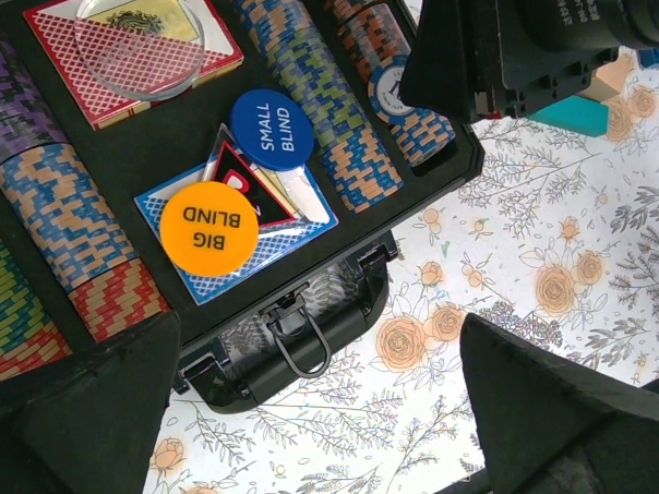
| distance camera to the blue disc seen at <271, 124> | 254 mm |
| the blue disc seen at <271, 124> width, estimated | 48 mm |
